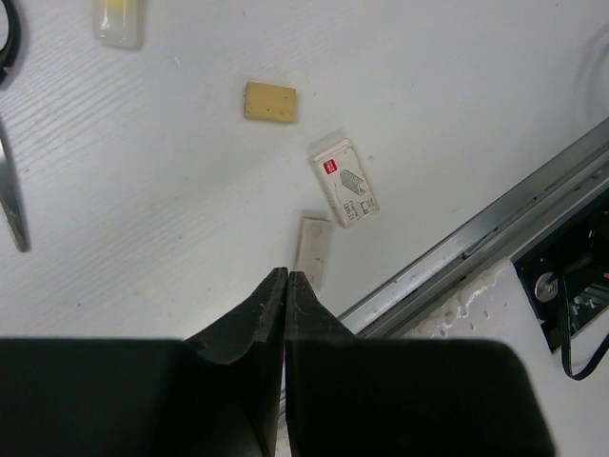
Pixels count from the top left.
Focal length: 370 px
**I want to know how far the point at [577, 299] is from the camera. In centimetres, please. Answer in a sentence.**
In this image, the depth of the point at [577, 299] is roughly 35.4 centimetres.

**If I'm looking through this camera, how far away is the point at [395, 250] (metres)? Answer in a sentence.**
Along the camera's viewing axis, the point at [395, 250] is 0.299 metres out.

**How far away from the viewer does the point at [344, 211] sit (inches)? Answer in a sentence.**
The point at [344, 211] sits 10.5 inches from the camera.

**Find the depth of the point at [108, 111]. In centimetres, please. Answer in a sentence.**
Looking through the camera, the point at [108, 111] is about 22.6 centimetres away.

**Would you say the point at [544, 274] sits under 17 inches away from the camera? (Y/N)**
Y

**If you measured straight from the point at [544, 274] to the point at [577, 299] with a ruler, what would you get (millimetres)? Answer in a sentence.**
A string stretched from the point at [544, 274] to the point at [577, 299] would measure 53 millimetres.

